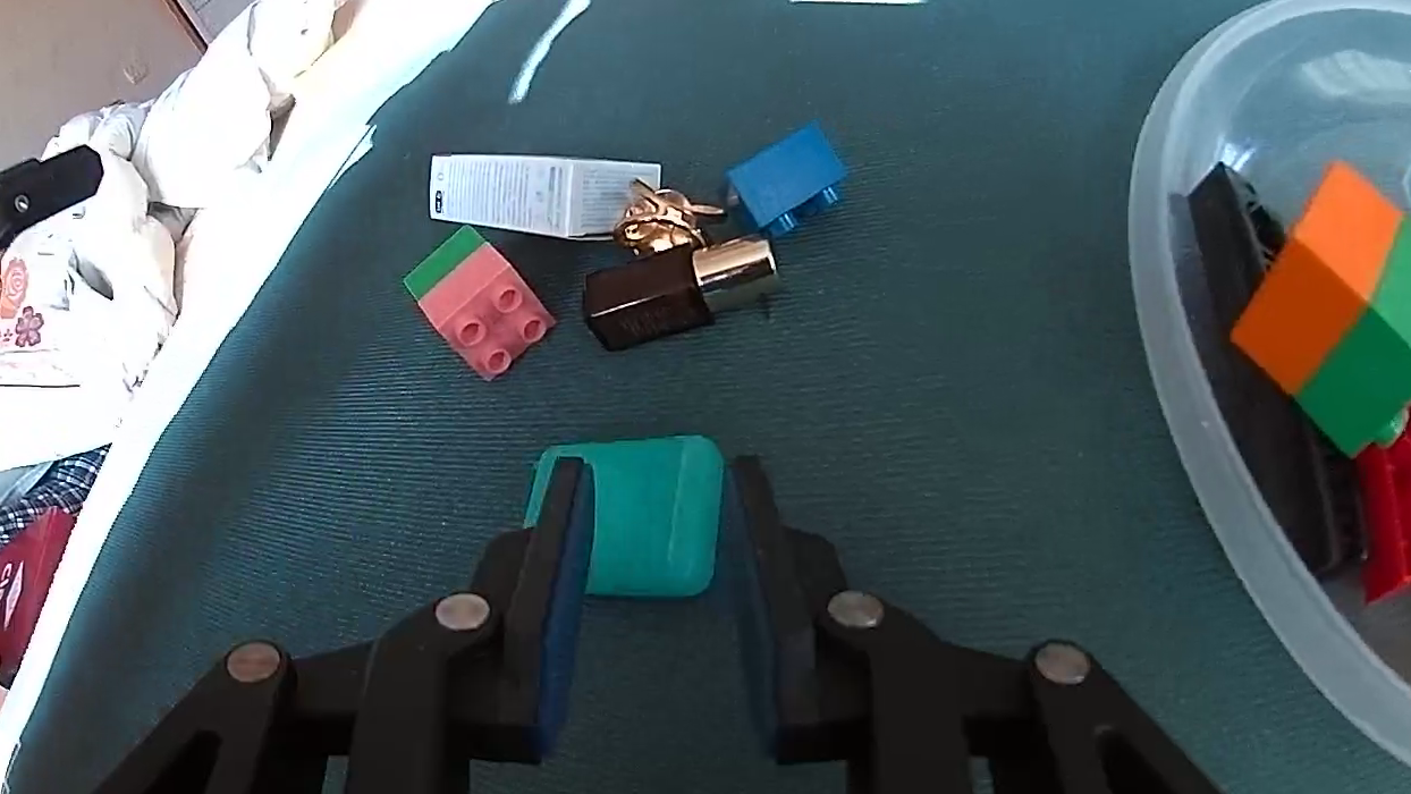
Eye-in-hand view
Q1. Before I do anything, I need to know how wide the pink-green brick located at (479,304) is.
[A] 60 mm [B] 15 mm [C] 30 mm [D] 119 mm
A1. [C]

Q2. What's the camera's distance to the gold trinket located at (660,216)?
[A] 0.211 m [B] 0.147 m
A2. [A]

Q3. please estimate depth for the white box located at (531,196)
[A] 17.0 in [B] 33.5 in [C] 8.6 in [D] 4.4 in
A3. [C]

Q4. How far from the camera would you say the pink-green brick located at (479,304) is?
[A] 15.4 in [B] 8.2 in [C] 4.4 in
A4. [B]

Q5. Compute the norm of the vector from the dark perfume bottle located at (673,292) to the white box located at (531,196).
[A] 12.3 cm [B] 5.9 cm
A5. [B]

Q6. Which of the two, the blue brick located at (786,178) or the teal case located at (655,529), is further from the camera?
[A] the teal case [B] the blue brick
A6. [B]

